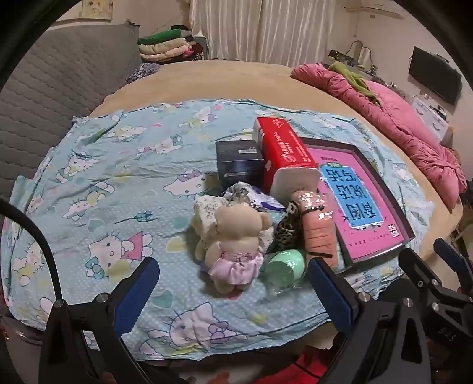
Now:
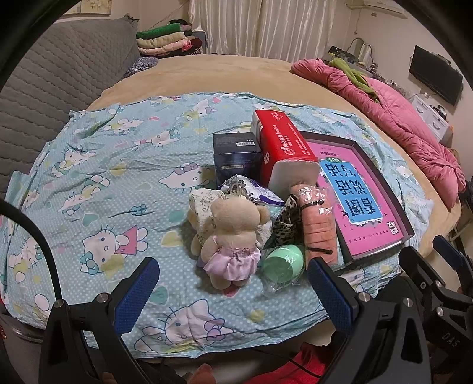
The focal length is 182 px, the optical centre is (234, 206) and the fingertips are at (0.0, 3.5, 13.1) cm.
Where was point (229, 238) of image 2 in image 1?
[232, 244]
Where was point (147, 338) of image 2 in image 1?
[152, 341]
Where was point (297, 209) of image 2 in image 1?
[298, 215]
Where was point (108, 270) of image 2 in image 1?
[113, 275]
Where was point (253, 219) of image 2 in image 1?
[256, 225]
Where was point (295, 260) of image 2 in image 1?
[296, 264]
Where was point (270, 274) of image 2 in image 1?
[272, 278]
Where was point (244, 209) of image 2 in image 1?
[246, 215]
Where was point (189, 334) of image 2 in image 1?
[194, 336]
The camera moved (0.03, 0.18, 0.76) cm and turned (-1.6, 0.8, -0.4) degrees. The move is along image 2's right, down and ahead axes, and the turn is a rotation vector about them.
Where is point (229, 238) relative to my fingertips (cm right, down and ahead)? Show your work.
In image 1: (232, 244)
Lens distortion: small
Corrected for the turn = (232, 244) rotated by (1.6, -0.8, 0.4) degrees = (229, 239)
Disparity in y = 239 - 238 = 1 px, too small to triangulate
Depth by eye ≈ 18.0 cm
Right of the camera = (x - centre x) * depth / focal length = (229 - 234) * 18.0 / 182 = -0.5 cm
Down from the camera = (y - centre y) * depth / focal length = (238 - 206) * 18.0 / 182 = 3.2 cm
From the fingertips = (right, down, depth) - fingertips = (-0.5, 3.2, 18.0) - (0.0, 3.5, 13.1) = (-0.5, -0.3, 4.9) cm
Is that point where the fingertips would close? no
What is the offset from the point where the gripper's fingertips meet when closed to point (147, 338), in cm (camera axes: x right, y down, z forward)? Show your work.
In image 1: (152, 341)
Lens distortion: too large to triangulate
Depth by eye ≈ 16.1 cm
Right of the camera ≈ -10.9 cm
Down from the camera ≈ 16.4 cm
From the fingertips = (right, down, depth) - fingertips = (-10.9, 16.4, 16.1) - (0.0, 3.5, 13.1) = (-10.9, 12.9, 3.0) cm
Is that point where the fingertips would close? no
